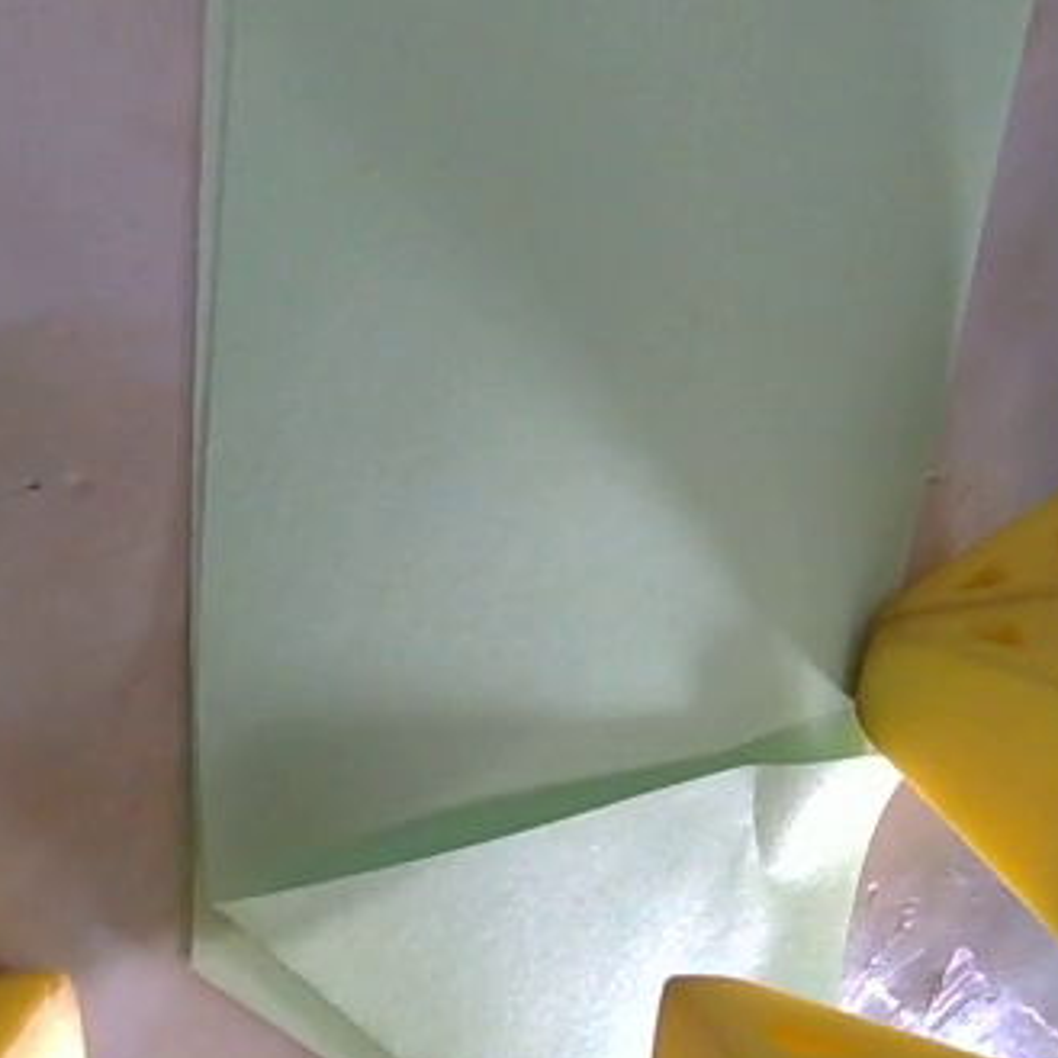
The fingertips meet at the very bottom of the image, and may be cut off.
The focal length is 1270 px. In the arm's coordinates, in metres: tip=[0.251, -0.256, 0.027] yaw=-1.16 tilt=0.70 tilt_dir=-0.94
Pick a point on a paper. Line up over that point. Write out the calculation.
Paper: at (606, 98)
Spot straight below the gripper: (262, 950)
Offset right in the image ≈ 0.033 m
Offset up in the image ≈ 0.066 m
Image right, in the arm's axes = (cos(yaw), sin(yaw)) = (cos(-1.16), sin(-1.16)) = (0.399, -0.917)
Image up, in the arm's axes = (-sin(yaw), cos(yaw)) = (0.917, 0.399)
Move = offset right × image right + offset up × image up = 0.033 × (0.399, -0.917) + 0.066 × (0.917, 0.399) = (0.074, -0.004) m
Target = tip + move = (0.251, -0.256) + (0.074, -0.004) = (0.325, -0.260) m
Length of the move = √(0.074² + (-0.004)²) = 0.074 m
Lined up before the move (within 0.02 m)? 0.074 ≥ 0.02, so no
